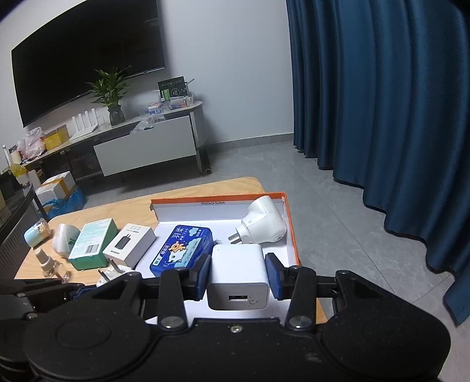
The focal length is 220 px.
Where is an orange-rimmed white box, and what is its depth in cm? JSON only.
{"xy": [221, 212], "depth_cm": 35.6}
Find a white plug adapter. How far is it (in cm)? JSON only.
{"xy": [263, 224], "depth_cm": 28.5}
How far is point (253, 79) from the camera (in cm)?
140.9
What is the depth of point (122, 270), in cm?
28.5
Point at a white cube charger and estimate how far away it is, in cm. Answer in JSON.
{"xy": [238, 284], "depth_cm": 11.0}
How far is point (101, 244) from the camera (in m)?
0.30
